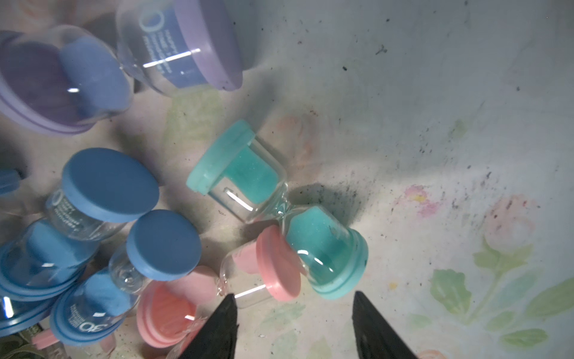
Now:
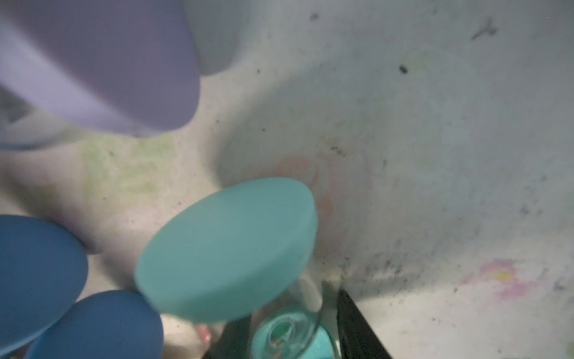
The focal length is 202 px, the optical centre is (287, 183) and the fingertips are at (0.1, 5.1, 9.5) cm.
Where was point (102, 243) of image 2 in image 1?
[166, 176]
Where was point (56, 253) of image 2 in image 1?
[143, 176]
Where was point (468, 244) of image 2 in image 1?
[394, 174]
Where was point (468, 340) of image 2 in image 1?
[407, 253]
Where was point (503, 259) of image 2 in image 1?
[417, 185]
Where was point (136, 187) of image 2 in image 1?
[196, 136]
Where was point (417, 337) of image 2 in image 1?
[373, 252]
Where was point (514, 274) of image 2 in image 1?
[426, 196]
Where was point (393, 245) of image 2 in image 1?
[349, 175]
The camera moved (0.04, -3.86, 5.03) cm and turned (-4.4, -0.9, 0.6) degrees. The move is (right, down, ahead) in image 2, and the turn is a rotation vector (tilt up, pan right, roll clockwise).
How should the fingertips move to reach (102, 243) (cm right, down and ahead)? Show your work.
Match in image 1: (166, 176)
Lens distortion: small
Without the rotation = (166, 176) rotated by (4.4, 0.9, -0.6) degrees = (169, 162)
Shift in y = 162 - 243 = -81 px
Pixels from centre = 162 - 183 = -21 px
Depth = (focal length * move down - pixels from centre * move ahead) / shift = (202 * (-3.86) - (-21) * 5.03) / (-81) = (-779.72 - (-105.63)) / (-81) = -674.09 / (-81) = 8.3 cm
Right of the camera: about -7.7 cm
Down from the camera: about 2.3 cm
Offset = (right, down, depth) - fingertips = (-7.7, 2.3, 8.3) - (0.1, 5.1, 9.5) = (-7.8, -2.8, -1.2) cm
Would the fingertips close on that exact spot? no
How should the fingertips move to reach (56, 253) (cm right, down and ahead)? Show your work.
Match in image 1: (143, 176)
Lens distortion: small
Without the rotation = (143, 176) rotated by (4.4, 0.9, -0.6) degrees = (147, 162)
Shift in x = 147 - 56 = 91 px
Pixels from centre = 147 - 287 = -140 px
Depth = (focal length * move right - pixels from centre * move ahead) / shift = (202 * 0.04 - (-140) * 5.03) / 91 = (8.08 - (-704.2)) / 91 = 712.28 / 91 = 7.8 cm
Right of the camera: about -9.1 cm
Down from the camera: about 2.5 cm
Offset = (right, down, depth) - fingertips = (-9.1, 2.5, 7.8) - (0.1, 5.1, 9.5) = (-9.2, -2.6, -1.7) cm
Would the fingertips close on that exact spot? no
